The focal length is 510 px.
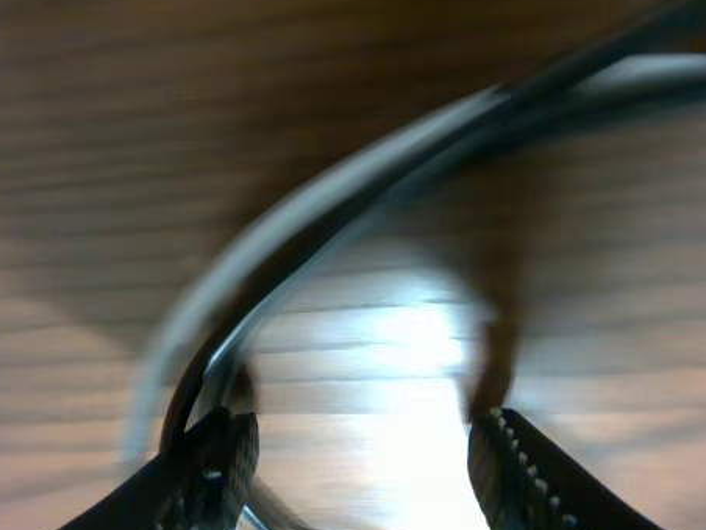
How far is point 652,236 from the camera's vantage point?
0.240 feet

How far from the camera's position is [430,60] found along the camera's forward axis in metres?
0.06

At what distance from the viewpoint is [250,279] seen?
0.08 meters

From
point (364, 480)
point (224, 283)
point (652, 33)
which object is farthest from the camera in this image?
point (364, 480)

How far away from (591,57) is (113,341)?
0.09 metres

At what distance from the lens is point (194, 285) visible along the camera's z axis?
0.266 ft

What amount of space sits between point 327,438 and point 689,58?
0.285 ft

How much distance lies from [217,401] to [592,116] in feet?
0.26

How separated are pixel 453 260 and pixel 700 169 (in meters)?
0.04

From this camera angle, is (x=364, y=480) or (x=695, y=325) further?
(x=364, y=480)

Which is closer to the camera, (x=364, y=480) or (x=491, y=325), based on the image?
(x=491, y=325)

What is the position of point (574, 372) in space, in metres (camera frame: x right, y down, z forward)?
(0.040, 0.019, 0.090)

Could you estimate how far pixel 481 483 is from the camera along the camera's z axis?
10.0cm

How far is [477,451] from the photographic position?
3.90 inches

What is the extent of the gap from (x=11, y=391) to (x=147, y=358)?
1.18 inches

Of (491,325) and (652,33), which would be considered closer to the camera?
(652,33)

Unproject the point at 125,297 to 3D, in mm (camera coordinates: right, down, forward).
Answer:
(-37, 5, 83)

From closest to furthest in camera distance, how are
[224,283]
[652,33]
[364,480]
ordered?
[652,33] → [224,283] → [364,480]

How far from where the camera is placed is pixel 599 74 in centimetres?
6.0

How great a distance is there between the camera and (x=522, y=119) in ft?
0.21

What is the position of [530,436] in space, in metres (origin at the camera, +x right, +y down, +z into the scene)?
(0.028, 0.028, 0.081)

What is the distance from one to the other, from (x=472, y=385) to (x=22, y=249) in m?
0.08

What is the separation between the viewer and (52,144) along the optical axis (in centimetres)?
6.8
